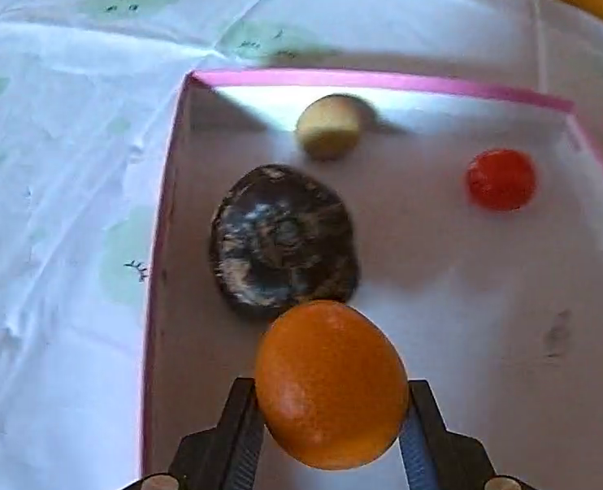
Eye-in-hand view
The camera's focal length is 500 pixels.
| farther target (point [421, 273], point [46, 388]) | Point [421, 273] |
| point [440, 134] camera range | 229 mm |
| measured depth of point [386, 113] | 222 mm |
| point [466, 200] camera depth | 208 mm |
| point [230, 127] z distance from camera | 215 mm |
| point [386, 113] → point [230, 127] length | 71 mm |
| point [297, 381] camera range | 101 mm |
